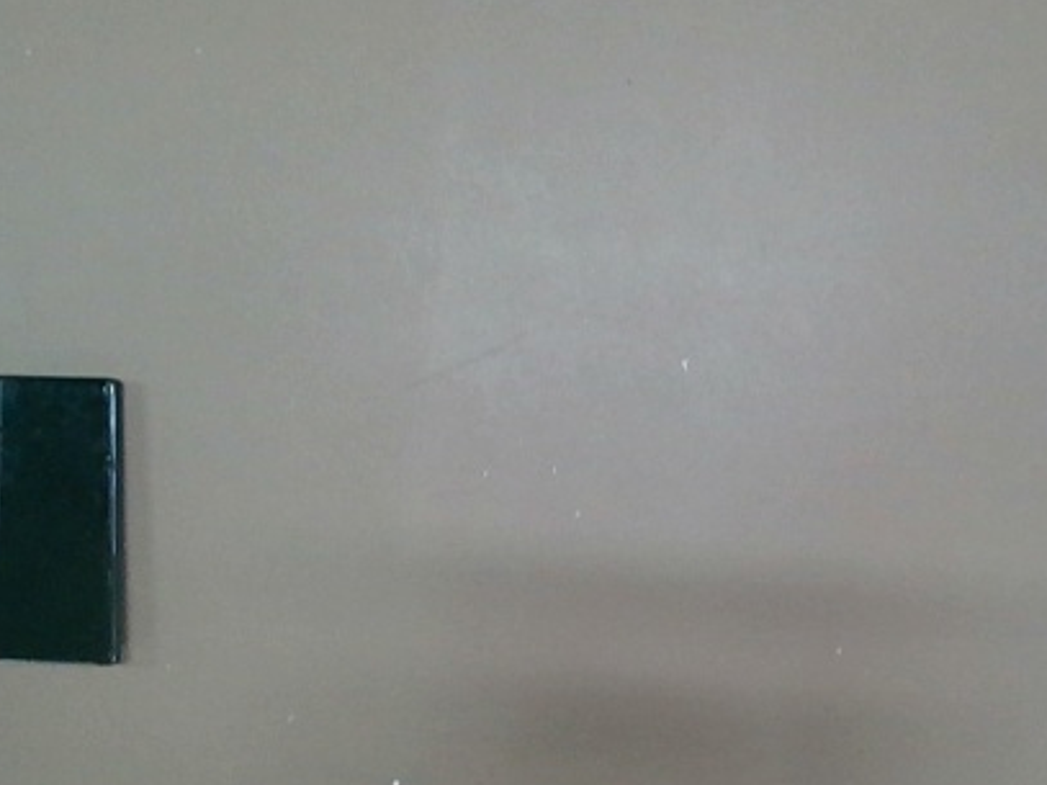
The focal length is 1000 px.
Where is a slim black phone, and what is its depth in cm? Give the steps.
Location: (55, 570)
Opposite edges: (52, 376), (55, 659)
Apparent size = sqrt((55 - 52)**2 + (659 - 376)**2) = 283 px
Physical size ~ 15.6 cm
Distance = focal length * physical size / apparent size = 1000 * 15.6 / 283 = 55.1 cm
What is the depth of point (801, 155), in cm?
53.4
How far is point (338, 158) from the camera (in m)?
0.533
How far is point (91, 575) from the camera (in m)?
0.545
